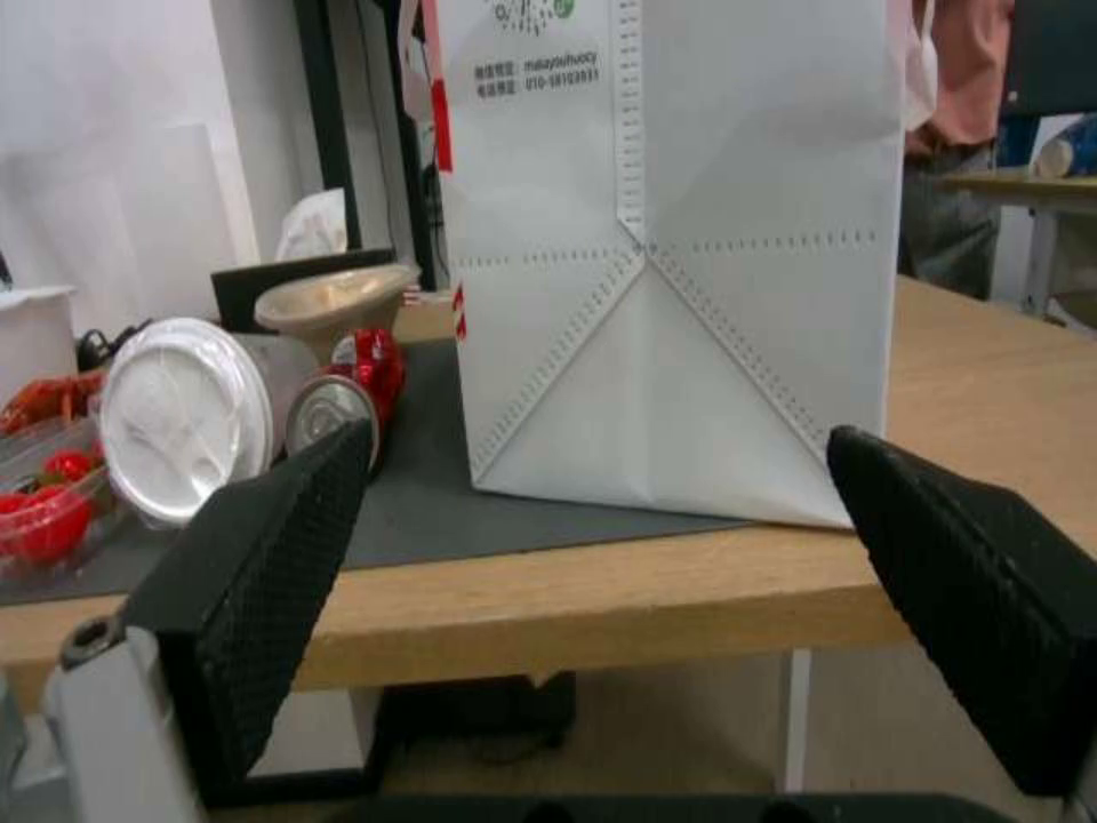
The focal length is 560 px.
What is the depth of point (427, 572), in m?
0.244
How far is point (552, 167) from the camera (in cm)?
23.8
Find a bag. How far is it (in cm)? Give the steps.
Pixel: (672, 173)
Edges: (448, 245), (894, 263)
Span in the image = sqrt((894 - 448)**2 + (263 - 245)**2) = 446 px
Real span ~ 18.5 cm
Depth = focal length * real span / span in the image = 560 * 18.5 / 446 = 23.2 cm
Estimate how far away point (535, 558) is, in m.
0.240
